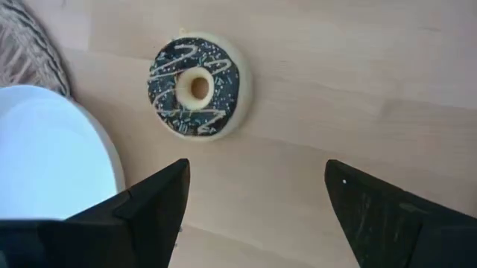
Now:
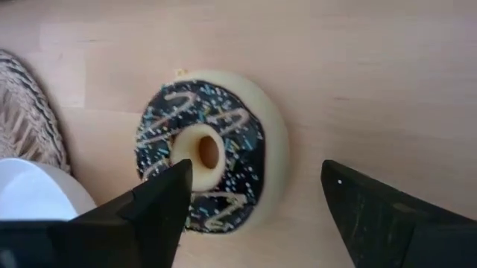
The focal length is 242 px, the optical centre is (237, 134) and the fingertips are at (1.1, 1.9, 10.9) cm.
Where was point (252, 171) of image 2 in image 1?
[230, 96]
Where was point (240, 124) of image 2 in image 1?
[225, 68]
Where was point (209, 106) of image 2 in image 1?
[206, 55]
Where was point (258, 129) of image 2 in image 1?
[236, 72]
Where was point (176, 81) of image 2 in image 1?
[184, 37]
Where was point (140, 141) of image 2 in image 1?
[153, 76]
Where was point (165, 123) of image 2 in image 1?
[174, 64]
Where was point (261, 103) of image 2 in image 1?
[239, 58]
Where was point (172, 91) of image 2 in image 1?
[181, 43]
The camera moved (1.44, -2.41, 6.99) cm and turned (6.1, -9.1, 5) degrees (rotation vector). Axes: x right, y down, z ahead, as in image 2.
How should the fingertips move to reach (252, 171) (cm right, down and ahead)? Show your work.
Match in image 1: (230, 96)
Lens distortion: small
Corrected for the turn = (230, 96) rotated by (-6.1, 9.1, -5) degrees = (266, 121)
Disparity in y = 121 - 171 = -50 px
Pixels from centre = 121 - 134 = -13 px
Depth = (focal length * move down - pixels from centre * move ahead) / disparity = (242 * (-2.41) - (-13) * 6.99) / (-50) = (-583.22 - (-90.87)) / (-50) = -492.35 / (-50) = 9.8 cm
Right of the camera = (x - centre x) * depth / focal length = (252 - 237) * 9.8 / 242 = 0.6 cm
Down from the camera = (y - centre y) * depth / focal length = (171 - 134) * 9.8 / 242 = 1.5 cm
From the fingertips = (right, down, depth) - fingertips = (0.6, 1.5, 9.8) - (1.1, 1.9, 10.9) = (-0.5, -0.4, -1.1) cm
Between the fingers? yes
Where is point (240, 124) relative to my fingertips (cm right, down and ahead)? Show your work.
Match in image 1: (225, 68)
Lens distortion: small
Corrected for the turn = (225, 68) rotated by (-6.1, 9.1, -5) degrees = (259, 94)
Disparity in y = 94 - 124 = -30 px
Pixels from centre = 94 - 134 = -40 px
Depth = (focal length * move down - pixels from centre * move ahead) / disparity = (242 * (-2.41) - (-40) * 6.99) / (-30) = (-583.22 - (-279.6)) / (-30) = -303.62 / (-30) = 10.1 cm
Right of the camera = (x - centre x) * depth / focal length = (240 - 237) * 10.1 / 242 = 0.1 cm
Down from the camera = (y - centre y) * depth / focal length = (124 - 134) * 10.1 / 242 = -0.4 cm
From the fingertips = (right, down, depth) - fingertips = (0.1, -0.4, 10.1) - (1.1, 1.9, 10.9) = (-1.0, -2.3, -0.8) cm
Between the fingers? no
